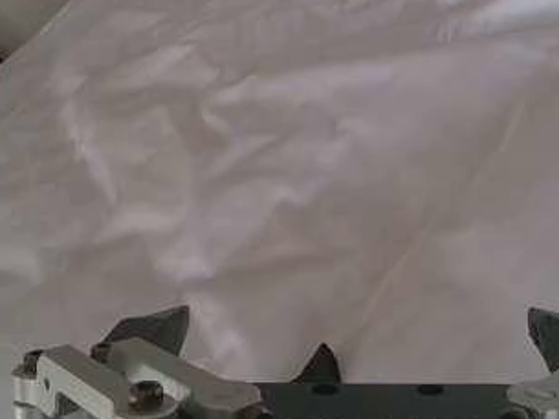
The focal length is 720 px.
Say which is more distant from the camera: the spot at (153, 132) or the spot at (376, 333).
The spot at (153, 132).
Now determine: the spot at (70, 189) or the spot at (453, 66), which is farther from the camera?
The spot at (70, 189).
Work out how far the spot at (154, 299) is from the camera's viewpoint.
Approximately 49.6 centimeters.
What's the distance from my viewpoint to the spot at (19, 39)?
Approximately 324.5 centimeters.
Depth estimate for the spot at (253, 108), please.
Approximately 54.9 centimeters.
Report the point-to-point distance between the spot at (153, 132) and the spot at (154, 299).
Approximately 19.3 centimeters.
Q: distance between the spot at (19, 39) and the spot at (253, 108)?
Approximately 300.9 centimeters.
